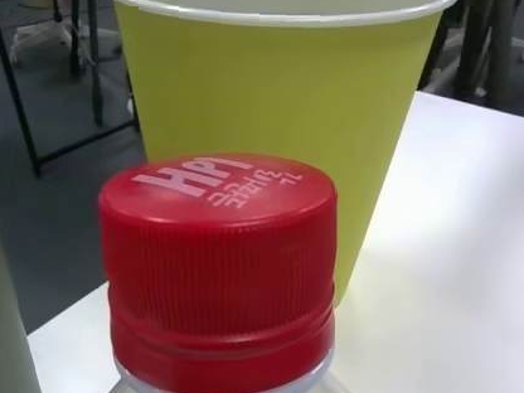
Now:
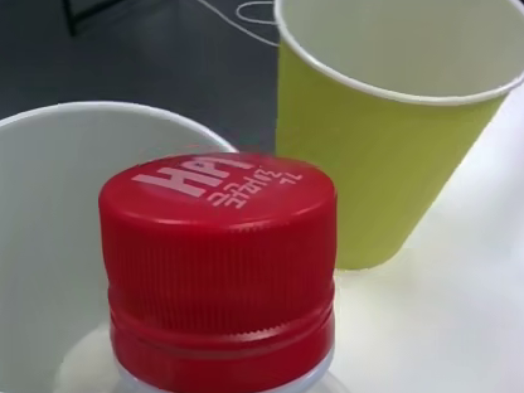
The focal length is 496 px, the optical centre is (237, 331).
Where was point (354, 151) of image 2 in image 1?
[220, 135]
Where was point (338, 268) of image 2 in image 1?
hidden
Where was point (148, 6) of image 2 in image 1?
[111, 149]
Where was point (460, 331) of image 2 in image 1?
out of view
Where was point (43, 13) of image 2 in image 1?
[11, 159]
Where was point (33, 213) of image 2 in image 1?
out of view
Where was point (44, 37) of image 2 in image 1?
[9, 178]
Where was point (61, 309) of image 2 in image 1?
out of view
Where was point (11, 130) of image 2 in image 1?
out of view
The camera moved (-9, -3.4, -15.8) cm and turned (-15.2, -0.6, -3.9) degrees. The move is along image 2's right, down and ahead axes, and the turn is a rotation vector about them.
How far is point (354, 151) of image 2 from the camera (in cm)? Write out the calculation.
Same point in image 1: (220, 135)
Lens distortion: small
Without the rotation = (220, 135) rotated by (15.2, 0.6, 3.9) degrees = (243, -40)
Disparity in y = -40 - 151 = -191 px
Pixels from centre = -40 - 331 = -371 px
Depth = (focal length * move down - pixels from centre * move ahead) / disparity = (496 * (-3.4) - (-371) * (-15.8)) / (-191) = (-1686.4 - 5861.8) / (-191) = -7548.2 / (-191) = 39.5 cm
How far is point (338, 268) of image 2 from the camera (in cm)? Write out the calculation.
Same point in image 1: hidden, so can't triangulate
Estimated depth ~ 55.0 cm
